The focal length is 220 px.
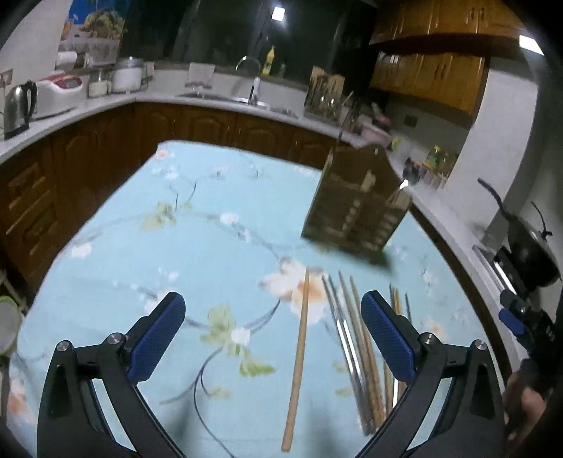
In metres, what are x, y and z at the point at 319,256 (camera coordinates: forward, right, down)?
(0.333, 0.075, 0.039)

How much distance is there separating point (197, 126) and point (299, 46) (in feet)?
3.864

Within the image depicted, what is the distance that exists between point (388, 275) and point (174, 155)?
543mm

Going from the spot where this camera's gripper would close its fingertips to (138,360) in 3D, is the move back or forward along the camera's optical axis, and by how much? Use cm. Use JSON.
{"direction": "back", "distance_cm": 7.3}

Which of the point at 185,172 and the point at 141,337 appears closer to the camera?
the point at 141,337

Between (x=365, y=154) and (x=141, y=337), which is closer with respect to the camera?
(x=141, y=337)

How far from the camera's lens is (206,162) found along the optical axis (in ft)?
1.613

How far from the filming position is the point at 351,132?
1.527 meters

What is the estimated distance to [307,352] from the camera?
203mm

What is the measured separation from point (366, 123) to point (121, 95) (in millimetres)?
1873

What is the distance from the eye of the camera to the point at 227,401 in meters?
0.144

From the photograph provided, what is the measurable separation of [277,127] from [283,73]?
0.727 meters

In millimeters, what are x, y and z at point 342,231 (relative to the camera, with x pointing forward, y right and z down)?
(337, 115, 0)

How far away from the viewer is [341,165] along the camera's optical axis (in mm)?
336

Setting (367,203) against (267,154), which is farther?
(267,154)

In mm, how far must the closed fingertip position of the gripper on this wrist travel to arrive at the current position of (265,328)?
109

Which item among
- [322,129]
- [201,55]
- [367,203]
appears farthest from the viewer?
[201,55]

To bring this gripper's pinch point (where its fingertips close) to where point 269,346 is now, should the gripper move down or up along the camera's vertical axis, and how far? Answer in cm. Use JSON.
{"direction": "down", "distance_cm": 8.2}

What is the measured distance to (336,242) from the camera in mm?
352

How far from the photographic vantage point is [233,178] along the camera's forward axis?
46.0 centimetres

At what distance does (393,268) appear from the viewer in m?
0.359

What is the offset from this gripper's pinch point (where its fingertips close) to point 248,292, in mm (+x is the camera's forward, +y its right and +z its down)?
(117, -26, 37)

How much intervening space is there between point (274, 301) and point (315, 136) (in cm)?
121.6

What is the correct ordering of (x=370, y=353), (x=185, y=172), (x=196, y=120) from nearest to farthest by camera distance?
(x=370, y=353) → (x=185, y=172) → (x=196, y=120)

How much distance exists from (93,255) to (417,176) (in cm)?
49.6

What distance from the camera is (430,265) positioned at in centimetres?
40.6

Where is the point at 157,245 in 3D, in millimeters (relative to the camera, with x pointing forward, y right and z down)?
(260, -151, 18)
